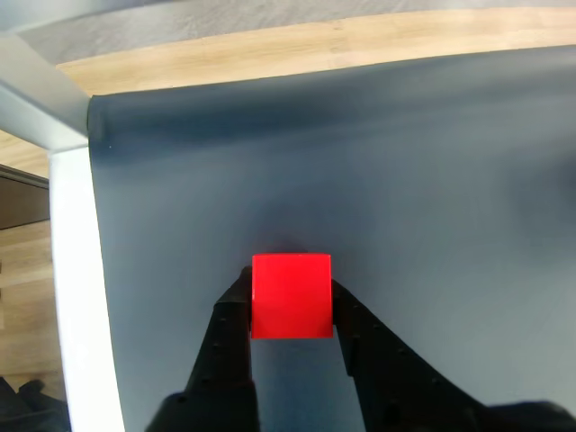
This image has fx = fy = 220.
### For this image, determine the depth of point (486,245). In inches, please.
6.0 in

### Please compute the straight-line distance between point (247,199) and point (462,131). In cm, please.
16.5 cm

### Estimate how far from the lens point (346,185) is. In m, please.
0.156 m

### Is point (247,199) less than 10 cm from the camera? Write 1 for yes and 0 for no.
0

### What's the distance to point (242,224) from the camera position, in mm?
151 mm

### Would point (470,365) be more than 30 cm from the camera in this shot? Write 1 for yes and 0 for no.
0

